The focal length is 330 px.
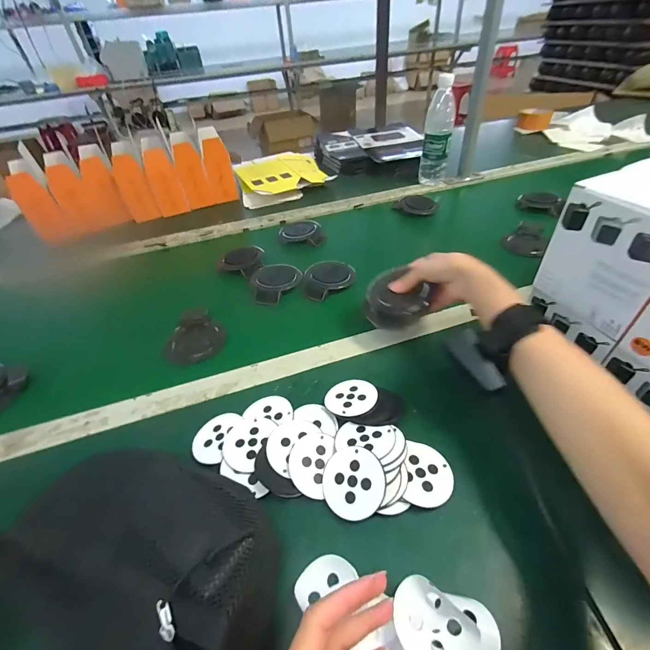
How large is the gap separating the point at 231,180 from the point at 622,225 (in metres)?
0.770

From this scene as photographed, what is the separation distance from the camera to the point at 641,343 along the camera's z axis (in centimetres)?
27.7

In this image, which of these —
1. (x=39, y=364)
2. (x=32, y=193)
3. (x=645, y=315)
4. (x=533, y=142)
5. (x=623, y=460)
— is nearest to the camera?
(x=623, y=460)

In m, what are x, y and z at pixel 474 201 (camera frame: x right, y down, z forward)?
(0.383, -0.317, 0.848)

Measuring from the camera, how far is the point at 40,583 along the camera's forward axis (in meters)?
0.242

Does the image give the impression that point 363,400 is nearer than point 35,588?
No

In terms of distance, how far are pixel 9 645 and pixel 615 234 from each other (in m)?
0.546

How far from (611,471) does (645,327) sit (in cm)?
12.8

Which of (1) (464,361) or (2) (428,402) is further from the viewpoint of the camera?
(2) (428,402)

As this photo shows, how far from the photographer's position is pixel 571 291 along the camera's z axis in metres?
0.326

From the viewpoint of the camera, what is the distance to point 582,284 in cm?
31.2

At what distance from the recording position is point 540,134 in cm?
103.8

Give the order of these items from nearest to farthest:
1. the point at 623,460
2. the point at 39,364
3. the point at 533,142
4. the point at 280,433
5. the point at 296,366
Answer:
the point at 623,460 < the point at 280,433 < the point at 296,366 < the point at 39,364 < the point at 533,142

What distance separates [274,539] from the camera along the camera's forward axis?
0.287 meters

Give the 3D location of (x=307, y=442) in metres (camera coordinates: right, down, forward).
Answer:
(-0.018, 0.124, 0.348)

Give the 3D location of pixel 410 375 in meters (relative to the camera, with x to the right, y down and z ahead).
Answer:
(0.105, 0.061, 0.402)

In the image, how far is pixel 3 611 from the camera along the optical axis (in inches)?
9.37

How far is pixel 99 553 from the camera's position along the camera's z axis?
24.5cm

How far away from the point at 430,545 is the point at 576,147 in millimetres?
1166

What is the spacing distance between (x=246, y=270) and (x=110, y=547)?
0.461 metres

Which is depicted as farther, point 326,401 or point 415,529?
point 326,401

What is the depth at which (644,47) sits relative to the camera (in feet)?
5.975

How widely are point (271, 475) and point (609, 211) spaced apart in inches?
14.95
